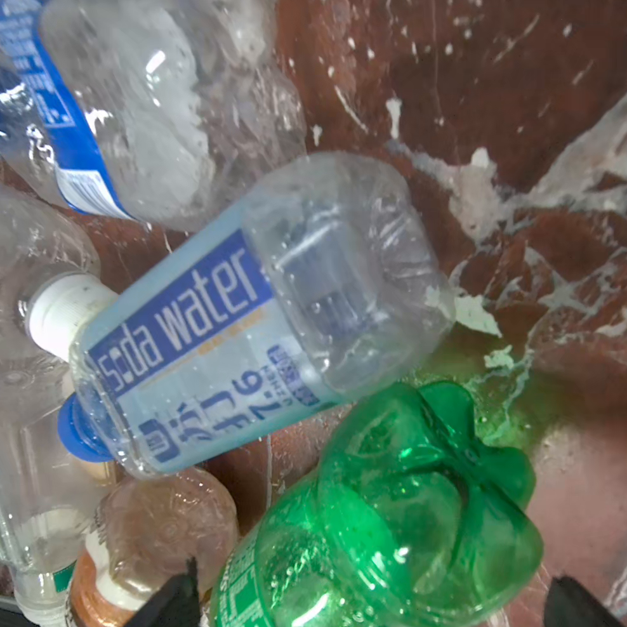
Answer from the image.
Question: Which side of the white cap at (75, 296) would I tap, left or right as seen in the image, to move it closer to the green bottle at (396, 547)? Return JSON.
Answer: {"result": "left"}

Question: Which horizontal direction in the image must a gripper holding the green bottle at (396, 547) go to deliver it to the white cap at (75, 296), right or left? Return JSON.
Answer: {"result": "left"}

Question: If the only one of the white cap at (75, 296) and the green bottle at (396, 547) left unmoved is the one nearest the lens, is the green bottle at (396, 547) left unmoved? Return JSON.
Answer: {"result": "yes"}

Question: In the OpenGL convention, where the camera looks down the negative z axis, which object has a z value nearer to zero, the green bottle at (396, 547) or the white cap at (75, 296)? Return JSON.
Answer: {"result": "the green bottle"}

